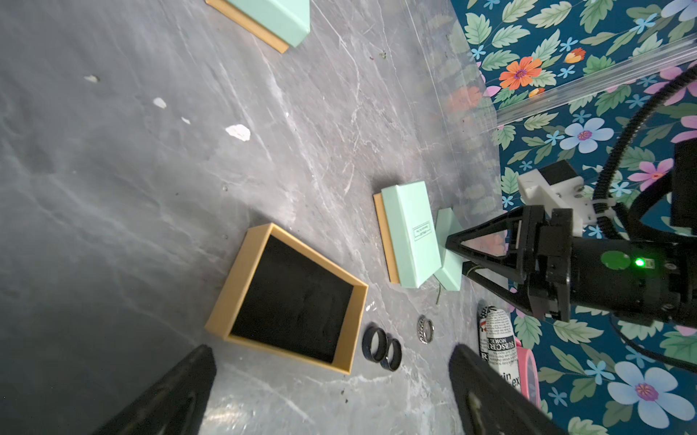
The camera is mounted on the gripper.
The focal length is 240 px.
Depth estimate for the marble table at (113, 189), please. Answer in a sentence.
Seen from the camera, the marble table at (113, 189) lies at a depth of 0.094 m.
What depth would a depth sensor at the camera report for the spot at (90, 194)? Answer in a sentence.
In camera coordinates, the spot at (90, 194) has a depth of 0.089 m.
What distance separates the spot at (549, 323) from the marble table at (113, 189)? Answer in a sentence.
Taking depth into account, the spot at (549, 323) and the marble table at (113, 189) are 0.754 m apart.
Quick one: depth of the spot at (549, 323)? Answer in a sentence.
The image puts the spot at (549, 323) at a depth of 0.544 m.
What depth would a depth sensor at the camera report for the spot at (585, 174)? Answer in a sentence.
The depth of the spot at (585, 174) is 0.562 m.
